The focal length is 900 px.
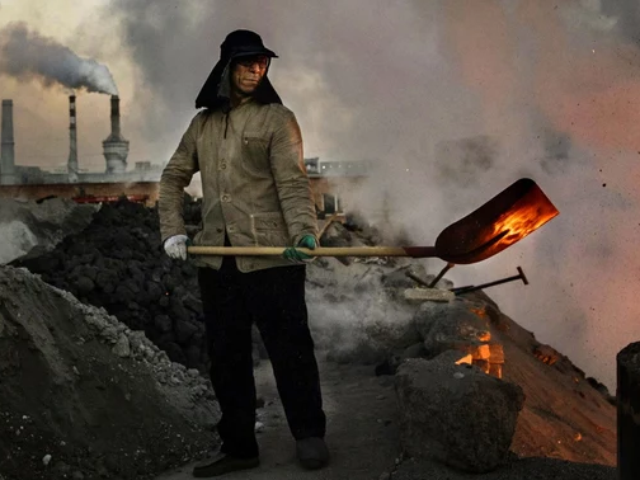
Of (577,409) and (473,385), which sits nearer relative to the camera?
(473,385)

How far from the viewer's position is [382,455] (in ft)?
16.7

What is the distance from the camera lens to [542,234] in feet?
55.3

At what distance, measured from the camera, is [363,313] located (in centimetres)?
991

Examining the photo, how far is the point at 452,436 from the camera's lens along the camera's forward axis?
4747 mm

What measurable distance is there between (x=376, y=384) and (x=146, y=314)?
2558mm

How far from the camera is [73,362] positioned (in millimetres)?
5794

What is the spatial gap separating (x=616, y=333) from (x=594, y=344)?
0.50 metres

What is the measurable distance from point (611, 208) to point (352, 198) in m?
4.50

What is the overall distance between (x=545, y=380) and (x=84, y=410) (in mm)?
6681

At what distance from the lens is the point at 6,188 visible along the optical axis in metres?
25.5

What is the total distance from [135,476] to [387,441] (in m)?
1.47

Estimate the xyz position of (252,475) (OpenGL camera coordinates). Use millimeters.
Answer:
(-371, -1278, -4899)

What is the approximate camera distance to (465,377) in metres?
4.97

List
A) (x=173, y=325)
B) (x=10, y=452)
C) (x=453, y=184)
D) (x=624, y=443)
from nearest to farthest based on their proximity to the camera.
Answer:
(x=624, y=443), (x=10, y=452), (x=173, y=325), (x=453, y=184)

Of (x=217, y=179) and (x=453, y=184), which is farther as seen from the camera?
(x=453, y=184)

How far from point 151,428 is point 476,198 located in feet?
33.0

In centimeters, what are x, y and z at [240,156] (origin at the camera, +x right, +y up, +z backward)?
(-42, 44, -477)

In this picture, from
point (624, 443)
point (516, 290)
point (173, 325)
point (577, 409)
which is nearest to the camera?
point (624, 443)

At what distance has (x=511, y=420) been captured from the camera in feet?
15.7

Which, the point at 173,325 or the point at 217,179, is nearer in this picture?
the point at 217,179

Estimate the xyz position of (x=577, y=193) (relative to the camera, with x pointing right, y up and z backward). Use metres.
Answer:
(4.40, 0.80, -16.03)

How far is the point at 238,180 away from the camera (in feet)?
15.7
